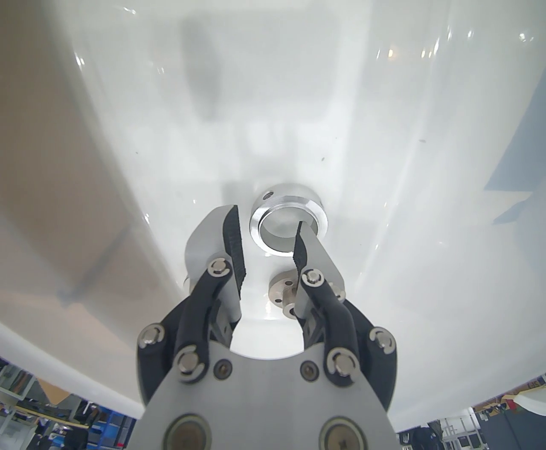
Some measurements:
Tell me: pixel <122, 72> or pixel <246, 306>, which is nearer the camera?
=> pixel <122, 72>
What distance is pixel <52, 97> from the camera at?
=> 8.4 centimeters
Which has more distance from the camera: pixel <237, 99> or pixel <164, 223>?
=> pixel <164, 223>
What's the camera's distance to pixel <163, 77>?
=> 9.3 centimeters
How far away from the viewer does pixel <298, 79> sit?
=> 9.3 centimeters
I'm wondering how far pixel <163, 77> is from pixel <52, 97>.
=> 5.2 centimeters
